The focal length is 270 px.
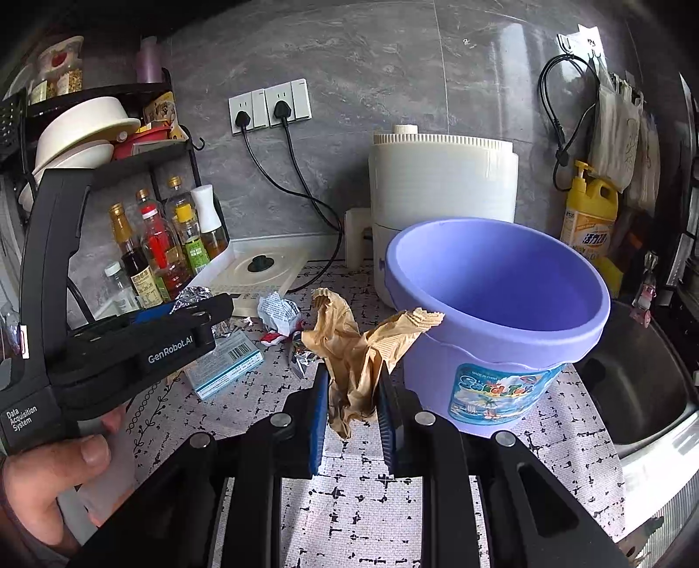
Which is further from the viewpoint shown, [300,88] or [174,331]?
[300,88]

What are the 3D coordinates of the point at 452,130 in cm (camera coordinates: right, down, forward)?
(19.5, -32.0, 40.6)

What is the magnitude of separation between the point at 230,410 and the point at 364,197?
1.469 ft

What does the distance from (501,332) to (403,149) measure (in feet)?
0.753

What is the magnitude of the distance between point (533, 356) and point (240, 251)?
2.070 ft

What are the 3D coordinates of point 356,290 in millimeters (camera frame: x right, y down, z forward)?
(12, -16, 468)

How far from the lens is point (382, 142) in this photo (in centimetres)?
27.8

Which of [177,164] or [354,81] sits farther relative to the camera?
[177,164]

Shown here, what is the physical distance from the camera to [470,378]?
163mm

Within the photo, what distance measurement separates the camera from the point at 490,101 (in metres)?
0.352

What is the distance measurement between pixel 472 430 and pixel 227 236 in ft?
2.029

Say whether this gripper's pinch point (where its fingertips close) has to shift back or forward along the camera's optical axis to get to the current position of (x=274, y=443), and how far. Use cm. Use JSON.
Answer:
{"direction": "back", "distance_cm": 6.3}

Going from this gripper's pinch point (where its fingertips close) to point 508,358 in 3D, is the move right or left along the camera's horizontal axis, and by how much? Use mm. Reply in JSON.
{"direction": "right", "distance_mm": 85}

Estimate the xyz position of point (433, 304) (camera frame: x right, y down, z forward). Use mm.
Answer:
(47, 3, 147)

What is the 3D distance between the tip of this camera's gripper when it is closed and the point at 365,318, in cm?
27.3

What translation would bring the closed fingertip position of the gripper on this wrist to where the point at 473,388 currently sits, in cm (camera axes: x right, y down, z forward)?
(8.6, 2.6, 3.8)

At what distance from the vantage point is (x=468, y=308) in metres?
0.307

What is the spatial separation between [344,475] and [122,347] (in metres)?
0.219

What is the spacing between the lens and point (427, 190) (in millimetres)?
276

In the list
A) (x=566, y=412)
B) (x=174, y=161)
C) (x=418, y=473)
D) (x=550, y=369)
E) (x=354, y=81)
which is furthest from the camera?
(x=174, y=161)

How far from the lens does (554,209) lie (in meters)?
0.439

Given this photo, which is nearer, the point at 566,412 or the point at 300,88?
the point at 566,412

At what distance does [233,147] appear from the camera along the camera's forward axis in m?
0.475

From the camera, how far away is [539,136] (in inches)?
14.27

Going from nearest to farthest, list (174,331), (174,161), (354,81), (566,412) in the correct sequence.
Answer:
(174,331), (566,412), (354,81), (174,161)

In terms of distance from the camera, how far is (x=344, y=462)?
0.738 ft

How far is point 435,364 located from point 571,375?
0.258 metres
